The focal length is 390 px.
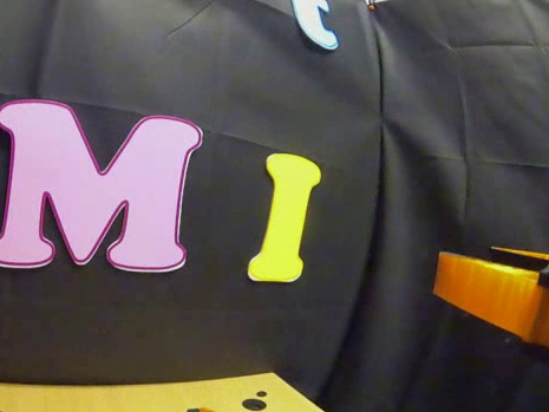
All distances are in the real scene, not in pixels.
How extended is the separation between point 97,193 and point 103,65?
257 millimetres

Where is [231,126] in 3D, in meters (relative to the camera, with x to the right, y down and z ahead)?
(-0.074, -0.172, 0.730)

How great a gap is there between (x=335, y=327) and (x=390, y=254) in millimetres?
264

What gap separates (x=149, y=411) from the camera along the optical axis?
606mm

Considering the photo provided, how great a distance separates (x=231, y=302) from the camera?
76.8cm

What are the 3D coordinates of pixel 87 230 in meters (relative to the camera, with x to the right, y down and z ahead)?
(-0.303, 0.044, 0.569)

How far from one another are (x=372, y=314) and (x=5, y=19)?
1132 millimetres

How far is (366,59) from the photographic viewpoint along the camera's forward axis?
40.56 inches

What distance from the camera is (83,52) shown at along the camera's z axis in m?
0.550

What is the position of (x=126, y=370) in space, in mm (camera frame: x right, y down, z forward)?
(-272, 374, 657)

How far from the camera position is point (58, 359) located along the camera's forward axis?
0.574 m

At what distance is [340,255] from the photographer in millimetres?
955

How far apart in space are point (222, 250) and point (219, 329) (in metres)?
0.196

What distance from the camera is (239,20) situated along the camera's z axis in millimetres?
748

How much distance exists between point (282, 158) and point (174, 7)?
0.411m

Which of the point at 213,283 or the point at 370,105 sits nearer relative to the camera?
the point at 213,283

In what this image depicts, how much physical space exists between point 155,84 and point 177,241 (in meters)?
0.325

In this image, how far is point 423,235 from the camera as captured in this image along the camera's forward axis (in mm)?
1013

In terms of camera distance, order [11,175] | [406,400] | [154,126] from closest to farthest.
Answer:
1. [11,175]
2. [154,126]
3. [406,400]

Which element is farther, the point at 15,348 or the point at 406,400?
the point at 406,400

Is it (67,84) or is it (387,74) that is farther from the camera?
(387,74)

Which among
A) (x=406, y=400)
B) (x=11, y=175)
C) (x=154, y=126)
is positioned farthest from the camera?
(x=406, y=400)

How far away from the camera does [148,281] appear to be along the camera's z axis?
0.650m
